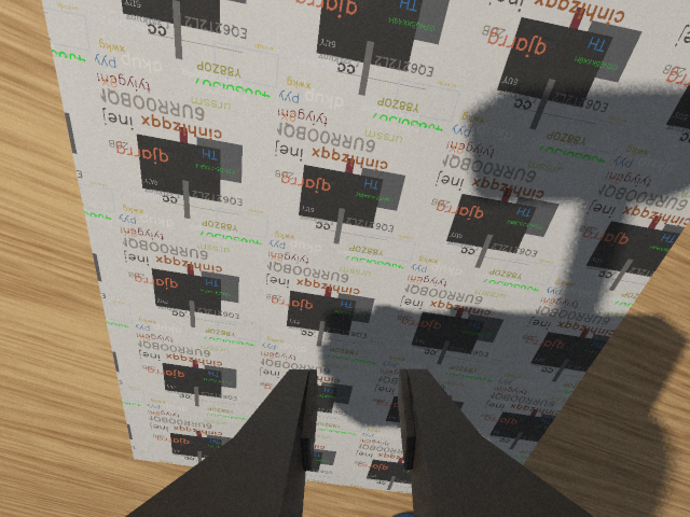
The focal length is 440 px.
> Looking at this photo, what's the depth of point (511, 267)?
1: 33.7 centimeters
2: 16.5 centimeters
2
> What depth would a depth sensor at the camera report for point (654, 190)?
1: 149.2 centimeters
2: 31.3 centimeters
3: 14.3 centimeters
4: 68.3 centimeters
3
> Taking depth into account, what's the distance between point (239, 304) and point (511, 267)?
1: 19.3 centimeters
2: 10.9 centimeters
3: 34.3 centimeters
2
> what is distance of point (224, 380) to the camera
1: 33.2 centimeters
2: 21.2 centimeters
2
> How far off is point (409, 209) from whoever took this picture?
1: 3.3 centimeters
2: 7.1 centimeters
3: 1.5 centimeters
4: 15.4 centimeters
4
